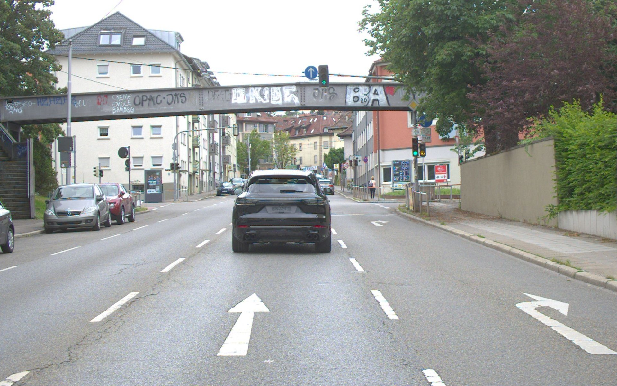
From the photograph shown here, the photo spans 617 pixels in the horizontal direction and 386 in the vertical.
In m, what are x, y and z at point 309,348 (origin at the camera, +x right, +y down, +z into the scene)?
(0.03, 1.41, 9.81)

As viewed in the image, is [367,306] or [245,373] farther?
[367,306]

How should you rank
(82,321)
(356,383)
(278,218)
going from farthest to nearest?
1. (278,218)
2. (82,321)
3. (356,383)

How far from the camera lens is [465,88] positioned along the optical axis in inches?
1495

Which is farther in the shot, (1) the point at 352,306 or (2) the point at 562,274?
(2) the point at 562,274

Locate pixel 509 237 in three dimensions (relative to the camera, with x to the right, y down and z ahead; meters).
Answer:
(4.62, 1.09, 25.02)

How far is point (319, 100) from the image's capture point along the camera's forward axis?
178ft

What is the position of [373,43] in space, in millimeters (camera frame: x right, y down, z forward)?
(2705, -5781, 44154)

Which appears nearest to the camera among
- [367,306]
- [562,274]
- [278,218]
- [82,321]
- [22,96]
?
[82,321]

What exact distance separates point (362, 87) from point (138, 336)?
44113mm

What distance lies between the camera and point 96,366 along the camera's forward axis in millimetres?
9079

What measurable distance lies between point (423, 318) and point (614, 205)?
39.3 feet

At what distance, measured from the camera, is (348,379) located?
27.7ft

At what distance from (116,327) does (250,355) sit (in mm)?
2416

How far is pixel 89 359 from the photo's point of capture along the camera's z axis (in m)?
9.33

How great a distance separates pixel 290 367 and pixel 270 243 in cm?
1251

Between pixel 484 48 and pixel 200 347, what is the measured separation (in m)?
27.0

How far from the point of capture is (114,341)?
10.4 m

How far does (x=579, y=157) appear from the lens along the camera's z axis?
25694 millimetres

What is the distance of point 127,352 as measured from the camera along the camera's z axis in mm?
9797

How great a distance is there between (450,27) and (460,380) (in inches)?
1116

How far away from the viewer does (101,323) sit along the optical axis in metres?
11.7

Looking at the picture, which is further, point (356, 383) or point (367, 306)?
point (367, 306)
